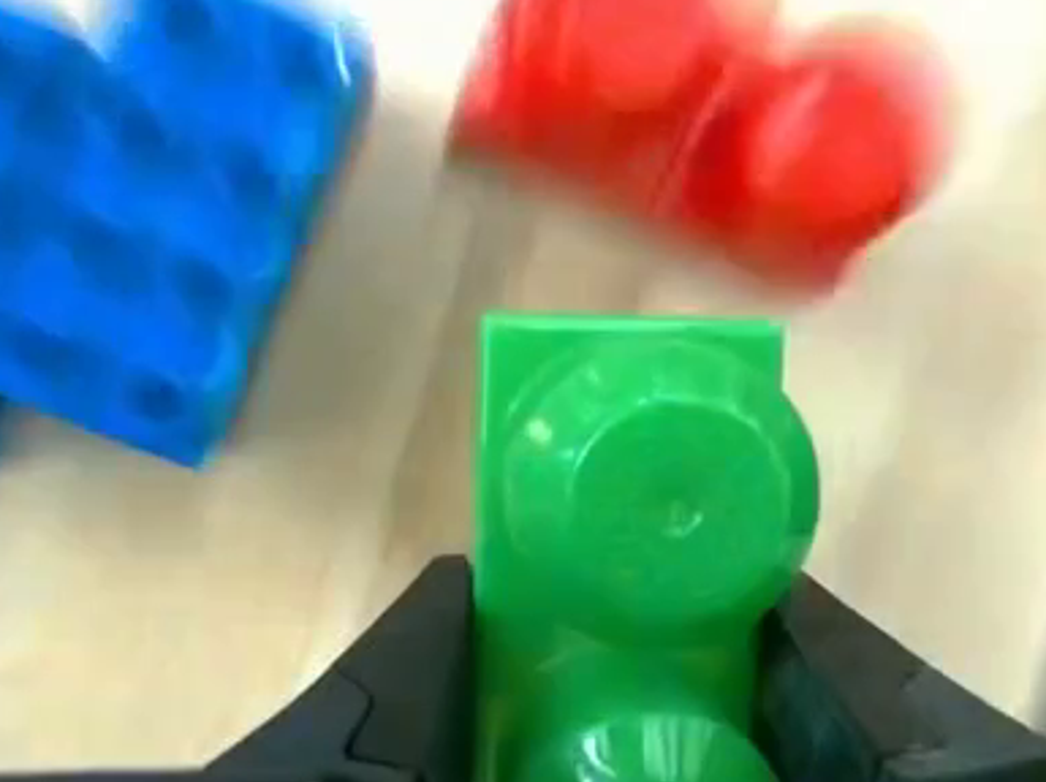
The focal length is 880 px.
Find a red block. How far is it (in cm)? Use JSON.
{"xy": [745, 134], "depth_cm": 11.8}
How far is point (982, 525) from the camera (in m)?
0.15
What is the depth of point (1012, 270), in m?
0.14
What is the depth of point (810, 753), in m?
0.07
